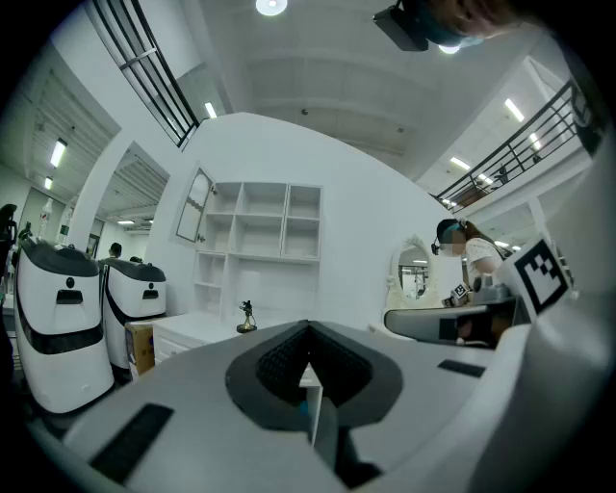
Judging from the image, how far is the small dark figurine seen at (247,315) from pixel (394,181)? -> Around 203.2 centimeters.
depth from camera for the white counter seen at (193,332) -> The white counter seen at (193,332) sits about 61.0 centimeters away.
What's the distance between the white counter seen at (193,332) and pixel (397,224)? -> That's roughly 191.9 centimeters.
